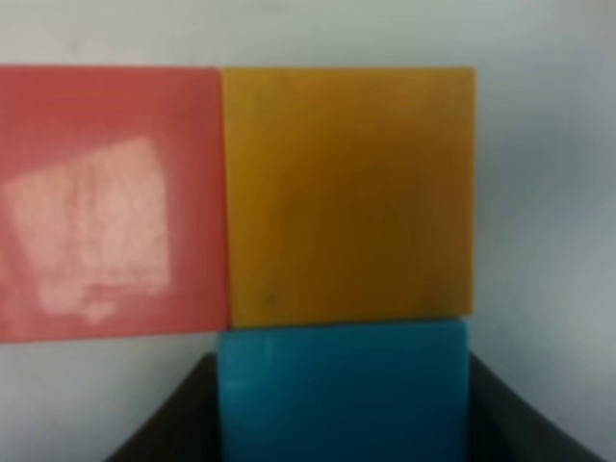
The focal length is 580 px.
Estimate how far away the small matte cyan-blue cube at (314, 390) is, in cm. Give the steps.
Actual size ≈ 4.4 cm
Endpoints: (218, 390), (468, 390)
Size in pixels = 468 - 218 = 250 px
Depth = focal length * actual size / size in pixels = 580 * 4.4 / 250 = 10.2 cm
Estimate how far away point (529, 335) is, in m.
0.141
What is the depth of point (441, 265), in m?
0.102
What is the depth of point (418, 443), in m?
0.103
